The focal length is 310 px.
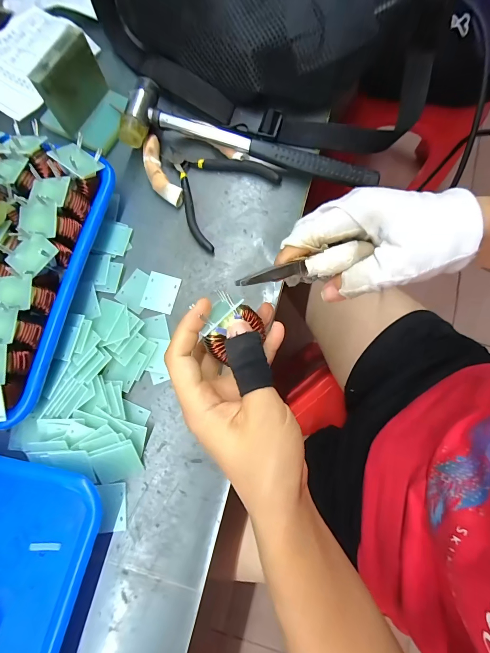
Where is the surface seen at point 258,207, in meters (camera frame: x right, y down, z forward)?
(0.013, -0.117, 0.305)

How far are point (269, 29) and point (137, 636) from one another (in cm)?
50.3

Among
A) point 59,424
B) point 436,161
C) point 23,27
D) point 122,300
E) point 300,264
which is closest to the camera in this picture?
point 300,264

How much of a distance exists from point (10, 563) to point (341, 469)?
13.10 inches

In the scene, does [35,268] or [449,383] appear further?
[449,383]

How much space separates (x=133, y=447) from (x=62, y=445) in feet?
0.175

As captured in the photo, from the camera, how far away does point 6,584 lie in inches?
9.18

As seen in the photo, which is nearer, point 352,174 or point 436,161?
point 352,174

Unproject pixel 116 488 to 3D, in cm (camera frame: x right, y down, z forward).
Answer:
(-10.4, 13.1, 25.0)

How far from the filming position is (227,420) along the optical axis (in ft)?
0.600

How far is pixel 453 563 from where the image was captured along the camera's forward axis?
0.205m

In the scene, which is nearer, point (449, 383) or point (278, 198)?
point (278, 198)

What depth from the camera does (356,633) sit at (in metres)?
0.200

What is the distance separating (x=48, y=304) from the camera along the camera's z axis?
25.6 centimetres

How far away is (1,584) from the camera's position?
233 mm

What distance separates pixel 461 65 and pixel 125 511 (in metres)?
0.812

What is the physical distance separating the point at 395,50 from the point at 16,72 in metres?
0.381

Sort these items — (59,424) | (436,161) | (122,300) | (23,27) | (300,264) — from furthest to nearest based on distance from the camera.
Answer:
(436,161) > (23,27) > (122,300) > (59,424) > (300,264)

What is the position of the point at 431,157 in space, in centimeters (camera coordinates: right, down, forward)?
(45.6, -41.3, 75.7)

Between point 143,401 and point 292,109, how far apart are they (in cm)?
31.8

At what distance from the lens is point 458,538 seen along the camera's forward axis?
0.213m

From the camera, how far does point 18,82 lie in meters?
0.322

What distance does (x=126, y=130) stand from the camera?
281 millimetres
